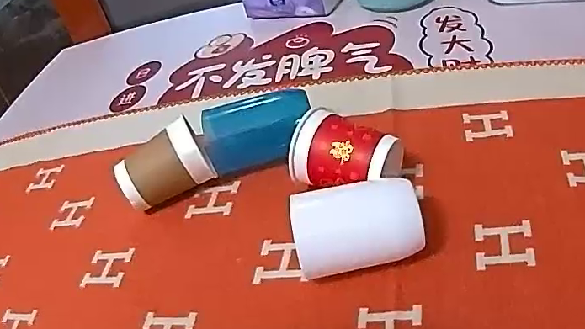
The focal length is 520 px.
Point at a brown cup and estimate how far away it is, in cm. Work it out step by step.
Location: (162, 169)
Edge pixels: (146, 141), (176, 197)
Span in the image = √((176 - 146)² + (197 - 141)²) = 64 px
Real span ≈ 6.3 cm
Distance = focal length · real span / span in the image = 520 · 6.3 / 64 = 51.2 cm
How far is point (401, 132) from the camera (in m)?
0.51
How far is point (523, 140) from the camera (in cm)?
46.3
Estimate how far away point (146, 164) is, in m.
0.48
